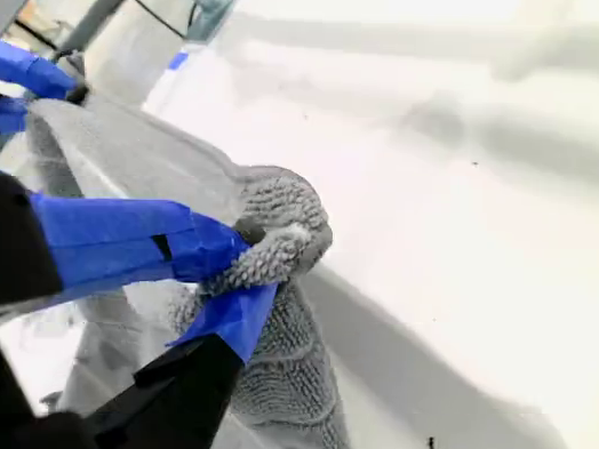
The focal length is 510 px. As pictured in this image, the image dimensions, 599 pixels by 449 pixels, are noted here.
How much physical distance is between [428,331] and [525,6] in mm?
169

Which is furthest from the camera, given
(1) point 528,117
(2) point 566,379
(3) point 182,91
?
(3) point 182,91

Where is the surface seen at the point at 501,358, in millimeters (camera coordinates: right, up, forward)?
(71, -47, 182)

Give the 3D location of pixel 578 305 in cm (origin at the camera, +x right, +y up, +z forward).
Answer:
(9.3, -2.7, 17.2)

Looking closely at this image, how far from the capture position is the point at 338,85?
33.2 cm

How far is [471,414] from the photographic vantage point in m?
0.180

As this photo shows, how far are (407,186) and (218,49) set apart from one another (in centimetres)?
31.5

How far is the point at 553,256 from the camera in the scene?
0.607ft

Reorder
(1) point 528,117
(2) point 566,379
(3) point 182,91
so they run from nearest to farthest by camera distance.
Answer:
1. (2) point 566,379
2. (1) point 528,117
3. (3) point 182,91

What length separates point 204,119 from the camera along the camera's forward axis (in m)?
0.444

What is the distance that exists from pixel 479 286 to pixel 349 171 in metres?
0.107

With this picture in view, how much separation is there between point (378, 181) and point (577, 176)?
95mm

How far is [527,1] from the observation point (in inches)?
9.94

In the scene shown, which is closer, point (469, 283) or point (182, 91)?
point (469, 283)

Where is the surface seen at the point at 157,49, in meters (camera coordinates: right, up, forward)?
(-0.197, 0.242, 0.716)

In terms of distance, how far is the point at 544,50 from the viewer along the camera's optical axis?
0.231 metres

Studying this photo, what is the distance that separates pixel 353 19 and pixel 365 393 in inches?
10.18

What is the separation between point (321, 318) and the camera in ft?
0.808

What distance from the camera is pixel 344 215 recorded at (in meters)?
0.268

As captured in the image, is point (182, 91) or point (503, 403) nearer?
point (503, 403)

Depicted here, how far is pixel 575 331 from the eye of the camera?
169 mm

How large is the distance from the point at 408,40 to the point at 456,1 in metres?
0.033

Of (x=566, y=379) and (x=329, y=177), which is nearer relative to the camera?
(x=566, y=379)
